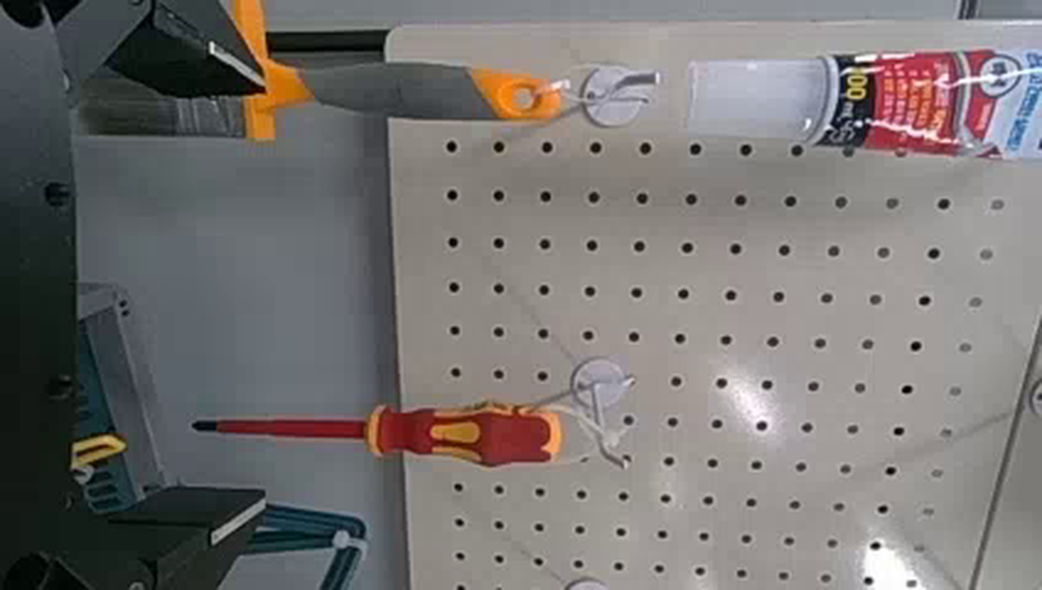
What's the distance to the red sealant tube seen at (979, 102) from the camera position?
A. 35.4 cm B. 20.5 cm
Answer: B
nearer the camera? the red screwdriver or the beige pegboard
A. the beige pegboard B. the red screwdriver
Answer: B
